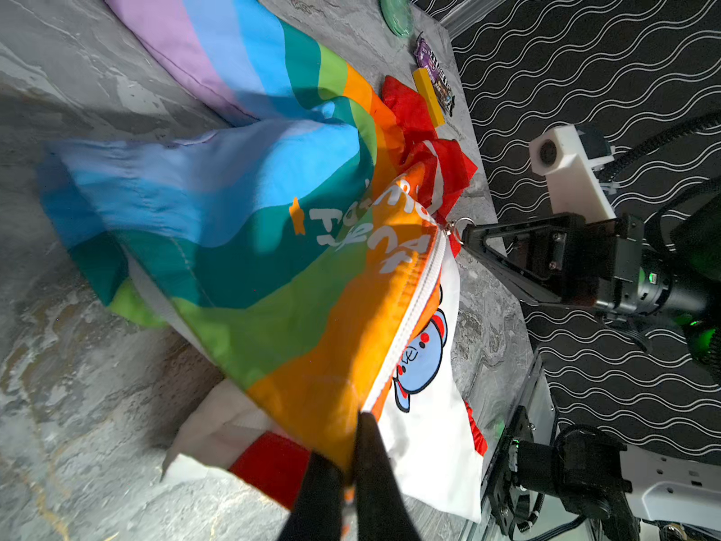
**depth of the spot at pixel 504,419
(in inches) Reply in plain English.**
Measured from the camera, the spot at pixel 504,419 is 21 inches away.

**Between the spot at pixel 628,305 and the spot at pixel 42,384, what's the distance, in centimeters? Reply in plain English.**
Taking depth into account, the spot at pixel 628,305 and the spot at pixel 42,384 are 34 centimeters apart.

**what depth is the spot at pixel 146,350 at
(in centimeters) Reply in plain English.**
From where the picture was taken, the spot at pixel 146,350 is about 18 centimeters away.

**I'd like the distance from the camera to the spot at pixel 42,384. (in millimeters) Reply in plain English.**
The camera sees the spot at pixel 42,384 at a depth of 144 millimeters.

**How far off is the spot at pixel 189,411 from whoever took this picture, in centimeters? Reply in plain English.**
The depth of the spot at pixel 189,411 is 19 centimeters.

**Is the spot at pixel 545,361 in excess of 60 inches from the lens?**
no

